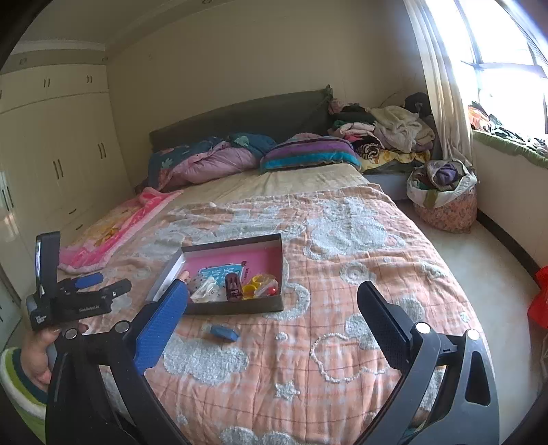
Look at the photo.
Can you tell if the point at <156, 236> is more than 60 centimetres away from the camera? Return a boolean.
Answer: True
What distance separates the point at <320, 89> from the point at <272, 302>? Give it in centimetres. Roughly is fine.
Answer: ~228 centimetres
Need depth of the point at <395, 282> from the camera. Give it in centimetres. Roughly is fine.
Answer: ~35 centimetres
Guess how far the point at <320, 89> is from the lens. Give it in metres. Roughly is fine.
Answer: ~1.90 metres
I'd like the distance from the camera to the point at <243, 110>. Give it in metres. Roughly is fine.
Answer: ~2.01 metres
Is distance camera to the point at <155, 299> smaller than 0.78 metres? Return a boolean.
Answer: True
